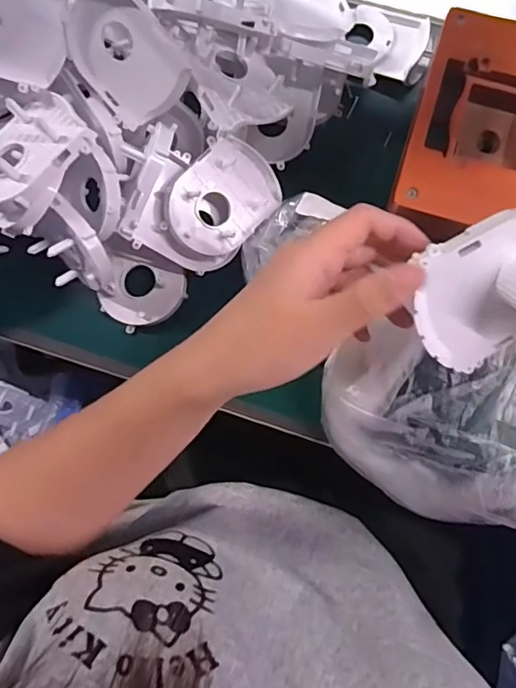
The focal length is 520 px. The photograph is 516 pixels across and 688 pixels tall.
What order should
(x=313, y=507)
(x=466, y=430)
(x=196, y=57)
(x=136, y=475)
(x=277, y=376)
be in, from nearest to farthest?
1. (x=277, y=376)
2. (x=136, y=475)
3. (x=196, y=57)
4. (x=466, y=430)
5. (x=313, y=507)

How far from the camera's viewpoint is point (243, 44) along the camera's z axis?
339mm

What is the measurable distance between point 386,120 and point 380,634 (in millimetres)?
345

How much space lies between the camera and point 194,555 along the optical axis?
306mm

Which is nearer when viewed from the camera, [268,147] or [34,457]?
[34,457]

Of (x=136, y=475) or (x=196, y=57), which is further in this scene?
(x=196, y=57)

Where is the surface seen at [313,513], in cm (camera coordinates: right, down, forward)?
(4.3, 12.7, 41.6)

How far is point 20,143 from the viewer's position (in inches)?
12.72

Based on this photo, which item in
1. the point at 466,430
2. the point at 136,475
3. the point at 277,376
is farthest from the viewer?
the point at 466,430

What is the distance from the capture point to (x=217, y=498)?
419 millimetres

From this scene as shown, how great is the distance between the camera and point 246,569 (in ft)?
1.048

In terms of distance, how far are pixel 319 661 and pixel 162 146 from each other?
303 mm

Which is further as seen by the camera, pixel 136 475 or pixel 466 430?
pixel 466 430

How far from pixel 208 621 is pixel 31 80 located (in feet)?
1.088

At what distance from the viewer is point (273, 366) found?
9.92 inches

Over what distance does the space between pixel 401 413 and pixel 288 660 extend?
15.4 cm

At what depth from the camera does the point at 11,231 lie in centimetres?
33.8

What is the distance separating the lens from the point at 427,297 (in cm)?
24.1

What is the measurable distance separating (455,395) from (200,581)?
0.205 meters

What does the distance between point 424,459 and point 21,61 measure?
0.370 metres

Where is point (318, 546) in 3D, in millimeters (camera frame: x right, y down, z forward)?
(44, 139, 386)

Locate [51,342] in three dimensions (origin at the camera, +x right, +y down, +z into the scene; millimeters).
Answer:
(-153, -4, 397)

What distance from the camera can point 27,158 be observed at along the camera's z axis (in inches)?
12.56
